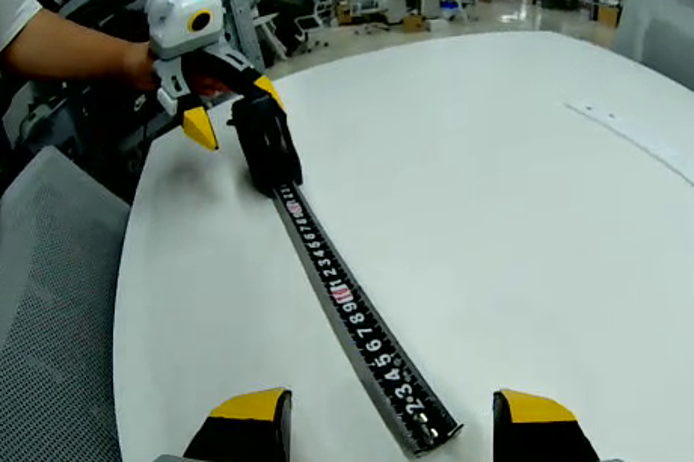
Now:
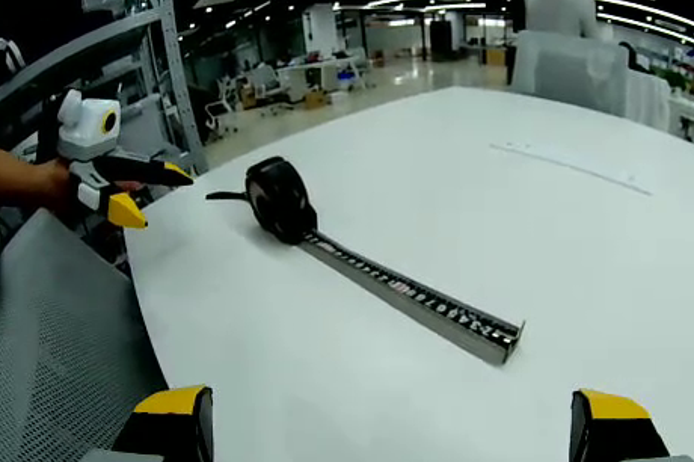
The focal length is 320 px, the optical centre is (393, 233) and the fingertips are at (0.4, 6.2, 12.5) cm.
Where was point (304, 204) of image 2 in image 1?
[286, 147]
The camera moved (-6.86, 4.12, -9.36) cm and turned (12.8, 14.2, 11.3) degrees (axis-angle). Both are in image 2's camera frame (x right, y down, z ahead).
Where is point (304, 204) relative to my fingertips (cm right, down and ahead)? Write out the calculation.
Match in image 1: (286, 147)
Lens distortion: small
With the camera's turn undone = (286, 147) rotated by (-12.8, -14.2, -11.3) degrees = (183, 247)
Parallax in x = 183 - 304 = -121 px
Pixels from centre = 183 - 393 = -210 px
Depth = (focal length * move right - pixels from centre * move ahead) / parallax = (320 * (-6.86) - (-210) * (-9.36)) / (-121) = (-2195.2 - 1965.6) / (-121) = -4160.8 / (-121) = 34.4 cm
Right of the camera: about -9.9 cm
Down from the camera: about -3.2 cm
From the fingertips = (right, down, depth) - fingertips = (-9.9, -3.2, 34.4) - (0.4, 6.2, 12.5) = (-10.3, -9.4, 21.9) cm
Between the fingers? no
